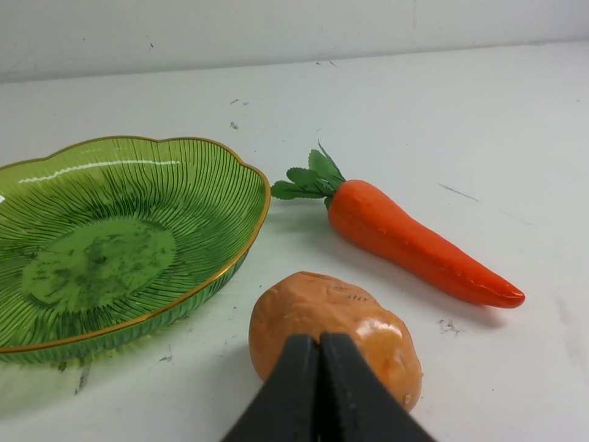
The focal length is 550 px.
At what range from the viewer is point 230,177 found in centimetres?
39.1

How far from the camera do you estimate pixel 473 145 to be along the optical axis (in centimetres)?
47.9

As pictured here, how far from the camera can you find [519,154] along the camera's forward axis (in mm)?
465

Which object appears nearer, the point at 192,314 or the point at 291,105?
the point at 192,314

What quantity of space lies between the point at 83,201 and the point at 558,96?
0.45 metres

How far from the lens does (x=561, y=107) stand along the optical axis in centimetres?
53.5

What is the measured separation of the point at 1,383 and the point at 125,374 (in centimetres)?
6.3

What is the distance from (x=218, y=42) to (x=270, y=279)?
39.0cm

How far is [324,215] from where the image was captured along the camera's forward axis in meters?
0.40

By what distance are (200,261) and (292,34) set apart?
387 millimetres

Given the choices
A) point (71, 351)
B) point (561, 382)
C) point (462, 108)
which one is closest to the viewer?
point (561, 382)

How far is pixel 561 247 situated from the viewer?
0.37 metres

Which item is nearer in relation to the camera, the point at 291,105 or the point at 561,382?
the point at 561,382

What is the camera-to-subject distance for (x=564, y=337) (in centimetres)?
30.4

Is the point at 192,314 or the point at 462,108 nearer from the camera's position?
the point at 192,314

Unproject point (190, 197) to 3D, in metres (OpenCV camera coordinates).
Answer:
(-0.075, -0.017, 0.400)

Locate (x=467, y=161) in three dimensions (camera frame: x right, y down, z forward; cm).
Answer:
(14.1, -4.9, 45.8)

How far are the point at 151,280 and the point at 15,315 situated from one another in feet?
0.26

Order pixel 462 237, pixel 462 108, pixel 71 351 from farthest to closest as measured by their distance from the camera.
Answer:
pixel 462 108 → pixel 462 237 → pixel 71 351

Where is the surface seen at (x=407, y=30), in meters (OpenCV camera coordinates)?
(0.132, -0.224, 0.661)

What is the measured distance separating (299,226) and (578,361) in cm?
18.9

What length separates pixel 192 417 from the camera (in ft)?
0.88

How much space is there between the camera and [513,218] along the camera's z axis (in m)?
0.39
